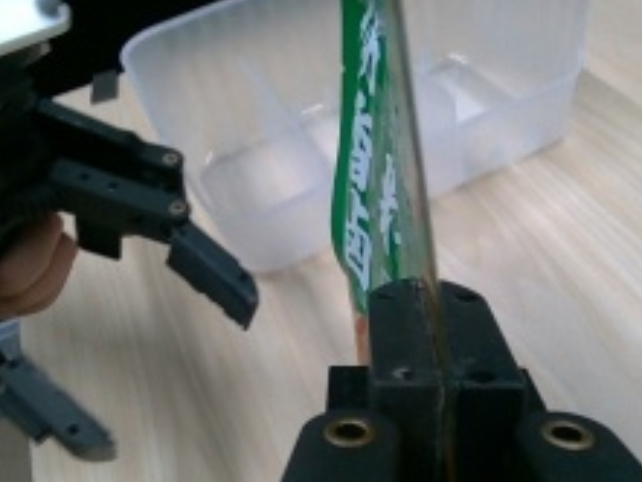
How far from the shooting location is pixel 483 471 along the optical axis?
73 mm

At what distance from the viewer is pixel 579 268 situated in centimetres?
31.2

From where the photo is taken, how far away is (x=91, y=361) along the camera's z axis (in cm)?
33.5

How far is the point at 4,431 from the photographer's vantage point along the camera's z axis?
40.9 centimetres

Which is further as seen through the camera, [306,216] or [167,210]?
[306,216]

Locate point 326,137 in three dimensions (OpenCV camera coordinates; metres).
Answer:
(0.005, -0.069, 0.430)

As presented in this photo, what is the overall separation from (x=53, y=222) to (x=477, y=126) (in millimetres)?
211

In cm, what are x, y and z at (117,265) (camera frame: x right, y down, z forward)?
(-12.1, 1.5, 38.6)

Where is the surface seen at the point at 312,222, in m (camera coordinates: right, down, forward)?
(-0.004, -0.009, 0.328)

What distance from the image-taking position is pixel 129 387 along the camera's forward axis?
0.317m

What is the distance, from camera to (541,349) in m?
0.283

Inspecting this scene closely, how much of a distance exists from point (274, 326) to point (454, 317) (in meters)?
0.242

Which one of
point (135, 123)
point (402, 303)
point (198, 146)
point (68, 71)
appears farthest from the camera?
point (68, 71)

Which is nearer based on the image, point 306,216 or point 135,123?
point 306,216

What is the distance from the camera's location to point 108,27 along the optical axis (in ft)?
3.033

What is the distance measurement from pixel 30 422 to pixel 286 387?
0.429ft

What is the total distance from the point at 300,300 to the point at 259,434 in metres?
0.079

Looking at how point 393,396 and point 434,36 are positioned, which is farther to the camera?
point 434,36

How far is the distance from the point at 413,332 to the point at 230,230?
0.232m

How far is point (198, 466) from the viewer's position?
278 millimetres

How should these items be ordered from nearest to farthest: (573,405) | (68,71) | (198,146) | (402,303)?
1. (402,303)
2. (573,405)
3. (198,146)
4. (68,71)

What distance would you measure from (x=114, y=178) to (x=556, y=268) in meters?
0.213

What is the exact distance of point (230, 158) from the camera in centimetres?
43.4
